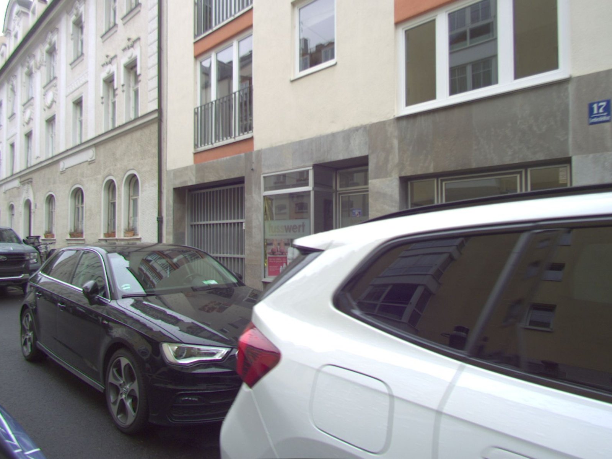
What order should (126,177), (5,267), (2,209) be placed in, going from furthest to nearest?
1. (2,209)
2. (126,177)
3. (5,267)

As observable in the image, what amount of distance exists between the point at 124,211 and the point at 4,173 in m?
16.5

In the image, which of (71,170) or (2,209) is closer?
(71,170)

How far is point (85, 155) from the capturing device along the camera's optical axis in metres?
14.3

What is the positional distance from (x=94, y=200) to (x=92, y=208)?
1.12 ft

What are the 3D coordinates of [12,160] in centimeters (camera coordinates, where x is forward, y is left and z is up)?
(2219, 1715, 394)

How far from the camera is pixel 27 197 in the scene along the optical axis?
19.4 m

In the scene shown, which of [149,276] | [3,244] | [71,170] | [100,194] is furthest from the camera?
[71,170]

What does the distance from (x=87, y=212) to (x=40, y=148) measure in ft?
22.5

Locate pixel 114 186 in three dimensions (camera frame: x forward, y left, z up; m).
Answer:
(12.55, 6.31, 1.39)

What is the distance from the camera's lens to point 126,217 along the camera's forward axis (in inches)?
481

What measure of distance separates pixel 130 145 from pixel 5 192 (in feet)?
54.1

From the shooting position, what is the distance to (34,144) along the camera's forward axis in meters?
18.8

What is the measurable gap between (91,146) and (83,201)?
302 centimetres

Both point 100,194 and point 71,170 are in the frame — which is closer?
point 100,194

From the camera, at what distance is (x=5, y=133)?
22856 mm

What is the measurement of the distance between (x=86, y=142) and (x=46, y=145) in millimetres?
5726

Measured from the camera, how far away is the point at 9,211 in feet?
72.8

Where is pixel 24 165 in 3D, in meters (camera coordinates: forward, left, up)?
(20.02, 14.86, 3.29)

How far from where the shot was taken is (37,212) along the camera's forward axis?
1825 centimetres

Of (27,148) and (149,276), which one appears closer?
(149,276)

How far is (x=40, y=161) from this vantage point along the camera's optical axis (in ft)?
59.4

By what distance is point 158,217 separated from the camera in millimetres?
10304
